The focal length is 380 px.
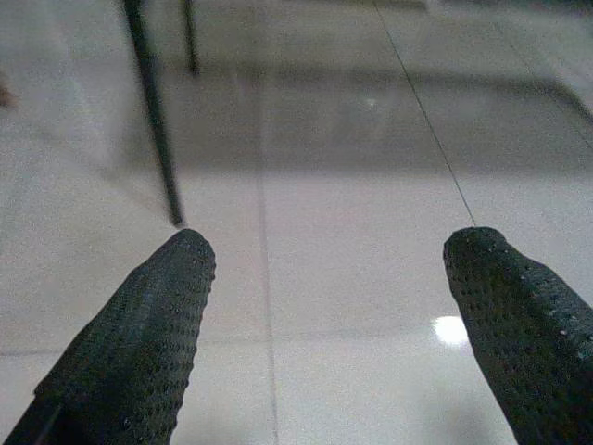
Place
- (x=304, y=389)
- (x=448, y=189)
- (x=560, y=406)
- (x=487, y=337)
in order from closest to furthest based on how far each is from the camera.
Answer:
(x=560, y=406) → (x=487, y=337) → (x=304, y=389) → (x=448, y=189)

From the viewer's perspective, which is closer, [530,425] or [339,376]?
[530,425]

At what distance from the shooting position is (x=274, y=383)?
0.70m

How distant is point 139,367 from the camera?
0.203 feet

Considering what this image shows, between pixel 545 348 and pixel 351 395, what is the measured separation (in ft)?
2.32

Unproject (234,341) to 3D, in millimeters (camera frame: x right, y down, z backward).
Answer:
(-124, 230, -732)

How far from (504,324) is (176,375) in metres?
0.07

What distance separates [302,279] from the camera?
0.82 metres

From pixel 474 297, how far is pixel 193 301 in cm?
6.5

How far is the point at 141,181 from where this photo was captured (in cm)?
88.9

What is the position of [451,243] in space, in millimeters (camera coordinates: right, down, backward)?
(41, 5, -100)

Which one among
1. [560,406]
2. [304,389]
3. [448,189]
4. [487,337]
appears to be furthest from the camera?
[448,189]

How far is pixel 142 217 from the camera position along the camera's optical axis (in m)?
0.84

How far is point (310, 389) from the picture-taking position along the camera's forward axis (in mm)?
700

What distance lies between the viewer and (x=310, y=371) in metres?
0.72

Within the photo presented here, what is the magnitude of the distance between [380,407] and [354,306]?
19.8 cm

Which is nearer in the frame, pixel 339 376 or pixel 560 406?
pixel 560 406

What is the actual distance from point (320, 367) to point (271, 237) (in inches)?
11.83

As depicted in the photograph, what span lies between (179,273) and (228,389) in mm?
679

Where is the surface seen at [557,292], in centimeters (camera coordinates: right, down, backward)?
(4.7, 1.2, -6.8)

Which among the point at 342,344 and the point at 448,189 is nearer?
the point at 342,344

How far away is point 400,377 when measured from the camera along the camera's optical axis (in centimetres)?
72.9

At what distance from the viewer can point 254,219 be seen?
0.88 m
